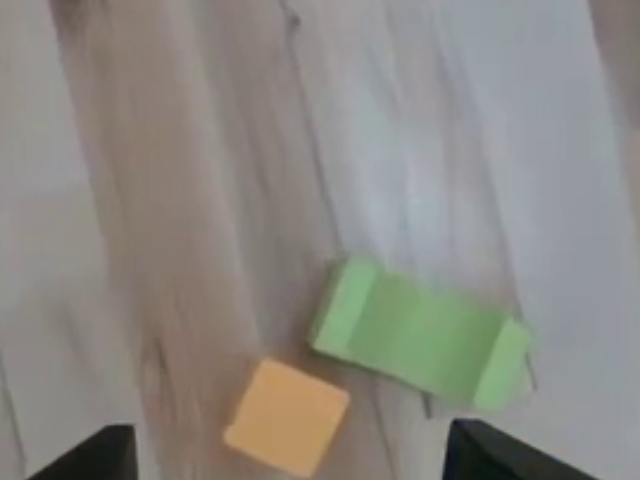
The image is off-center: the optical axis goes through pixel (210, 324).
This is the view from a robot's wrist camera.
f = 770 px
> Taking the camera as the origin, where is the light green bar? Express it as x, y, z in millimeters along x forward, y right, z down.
(247, 63, 4)
